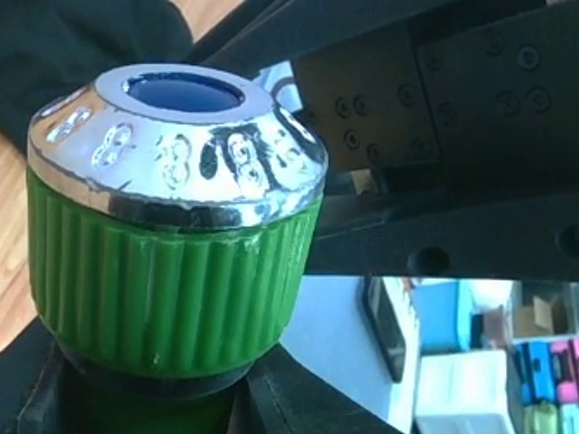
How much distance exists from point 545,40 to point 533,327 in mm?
4655

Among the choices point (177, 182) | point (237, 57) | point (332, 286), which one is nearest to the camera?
point (177, 182)

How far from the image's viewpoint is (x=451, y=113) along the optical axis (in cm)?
20.1

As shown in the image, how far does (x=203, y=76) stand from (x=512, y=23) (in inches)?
4.07

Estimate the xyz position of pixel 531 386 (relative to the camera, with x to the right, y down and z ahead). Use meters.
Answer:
(1.295, 0.930, 4.364)

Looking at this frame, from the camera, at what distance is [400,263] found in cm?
19.2

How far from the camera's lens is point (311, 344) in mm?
769

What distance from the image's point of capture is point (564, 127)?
181 millimetres

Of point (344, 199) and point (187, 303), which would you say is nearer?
point (187, 303)

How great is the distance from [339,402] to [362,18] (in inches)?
4.35

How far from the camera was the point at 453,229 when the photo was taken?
0.186 metres

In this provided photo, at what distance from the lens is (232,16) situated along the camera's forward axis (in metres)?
0.234

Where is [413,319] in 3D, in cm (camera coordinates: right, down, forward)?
(17.4, 14.8, 113.2)

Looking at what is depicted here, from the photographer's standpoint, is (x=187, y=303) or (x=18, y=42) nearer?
(x=187, y=303)

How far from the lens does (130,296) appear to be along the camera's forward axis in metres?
0.084

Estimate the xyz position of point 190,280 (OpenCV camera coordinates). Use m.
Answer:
(-0.011, 0.007, 0.084)

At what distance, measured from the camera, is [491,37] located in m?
0.184

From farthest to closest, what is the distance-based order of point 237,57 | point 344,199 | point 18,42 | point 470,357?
point 470,357 → point 18,42 → point 344,199 → point 237,57

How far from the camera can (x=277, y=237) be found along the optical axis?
0.088 m

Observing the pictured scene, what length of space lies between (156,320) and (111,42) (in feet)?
1.363

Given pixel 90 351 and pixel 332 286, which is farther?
pixel 332 286
